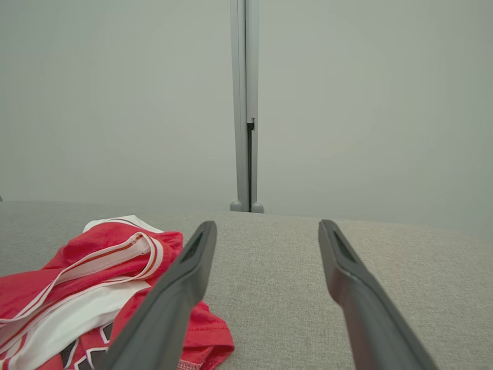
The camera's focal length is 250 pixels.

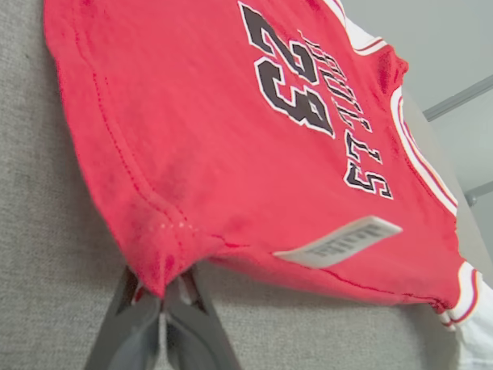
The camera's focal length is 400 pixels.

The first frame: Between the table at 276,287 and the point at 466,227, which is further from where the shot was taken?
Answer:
The point at 466,227.
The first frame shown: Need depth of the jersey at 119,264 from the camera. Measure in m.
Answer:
0.270 m.
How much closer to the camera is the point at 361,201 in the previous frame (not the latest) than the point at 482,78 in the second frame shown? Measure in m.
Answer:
0.453 m.
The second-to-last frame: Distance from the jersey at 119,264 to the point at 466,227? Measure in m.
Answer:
0.923 m.
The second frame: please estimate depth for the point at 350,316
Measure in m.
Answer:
0.253 m.
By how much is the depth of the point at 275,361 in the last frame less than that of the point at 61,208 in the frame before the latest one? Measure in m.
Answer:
0.330 m.
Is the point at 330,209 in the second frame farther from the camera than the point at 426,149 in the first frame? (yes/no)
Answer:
No.
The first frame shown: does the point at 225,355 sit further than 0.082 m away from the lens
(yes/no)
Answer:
Yes.
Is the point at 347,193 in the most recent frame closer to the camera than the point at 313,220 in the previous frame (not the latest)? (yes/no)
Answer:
Yes.
